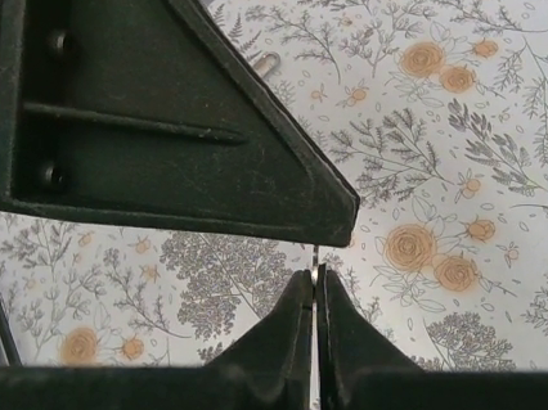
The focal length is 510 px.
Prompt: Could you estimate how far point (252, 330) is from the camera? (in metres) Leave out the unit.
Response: 0.099

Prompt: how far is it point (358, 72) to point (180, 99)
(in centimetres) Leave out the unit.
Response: 38.1

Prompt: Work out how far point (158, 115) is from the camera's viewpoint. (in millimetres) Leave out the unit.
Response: 121

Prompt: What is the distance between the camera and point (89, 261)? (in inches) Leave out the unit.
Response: 19.5

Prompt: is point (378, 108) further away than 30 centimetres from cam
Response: Yes.

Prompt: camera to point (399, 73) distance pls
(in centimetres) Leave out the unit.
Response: 45.6

